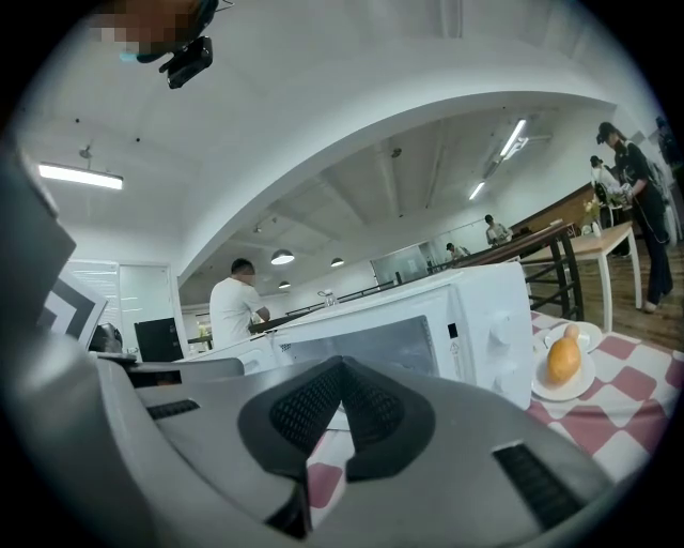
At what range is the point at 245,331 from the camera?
40.56 inches

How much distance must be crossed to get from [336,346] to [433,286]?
40.8cm

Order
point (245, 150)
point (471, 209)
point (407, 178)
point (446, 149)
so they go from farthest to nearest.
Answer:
point (471, 209) > point (407, 178) > point (446, 149) > point (245, 150)

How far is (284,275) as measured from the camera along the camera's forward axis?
4.55 metres

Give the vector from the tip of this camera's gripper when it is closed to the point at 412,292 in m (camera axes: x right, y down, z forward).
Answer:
(0.105, -0.024, 0.108)

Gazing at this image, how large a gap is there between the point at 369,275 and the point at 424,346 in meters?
3.81

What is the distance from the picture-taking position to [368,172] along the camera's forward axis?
8.674 feet

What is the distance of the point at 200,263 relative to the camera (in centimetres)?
204.4

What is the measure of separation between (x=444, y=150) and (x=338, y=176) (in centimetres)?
204.7

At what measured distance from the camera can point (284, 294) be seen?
4.48 m

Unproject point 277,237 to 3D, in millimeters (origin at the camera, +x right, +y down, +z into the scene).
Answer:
(-1550, -832, 3677)

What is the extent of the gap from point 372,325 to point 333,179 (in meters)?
2.97

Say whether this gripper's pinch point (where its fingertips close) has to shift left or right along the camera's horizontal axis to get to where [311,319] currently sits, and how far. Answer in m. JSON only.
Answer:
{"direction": "left", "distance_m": 0.045}

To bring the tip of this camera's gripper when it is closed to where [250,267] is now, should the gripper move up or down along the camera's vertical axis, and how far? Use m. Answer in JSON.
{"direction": "up", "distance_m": 0.095}

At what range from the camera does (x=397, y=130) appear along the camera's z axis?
1001 mm

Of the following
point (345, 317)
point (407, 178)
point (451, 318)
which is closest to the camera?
point (451, 318)

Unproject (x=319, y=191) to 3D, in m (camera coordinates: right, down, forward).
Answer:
(-0.425, -1.504, 2.807)

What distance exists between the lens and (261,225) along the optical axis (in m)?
3.06

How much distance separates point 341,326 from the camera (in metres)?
0.25

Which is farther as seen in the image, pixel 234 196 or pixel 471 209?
pixel 471 209

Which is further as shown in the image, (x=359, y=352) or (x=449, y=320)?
(x=359, y=352)

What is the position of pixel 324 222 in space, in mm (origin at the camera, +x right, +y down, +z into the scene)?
(-419, -1193, 3764)

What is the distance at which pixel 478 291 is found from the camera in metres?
0.15

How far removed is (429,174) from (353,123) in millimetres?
2722

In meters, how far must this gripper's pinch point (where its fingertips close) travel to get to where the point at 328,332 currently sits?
0.16

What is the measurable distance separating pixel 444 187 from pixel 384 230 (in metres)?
1.90

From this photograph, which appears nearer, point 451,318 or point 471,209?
point 451,318
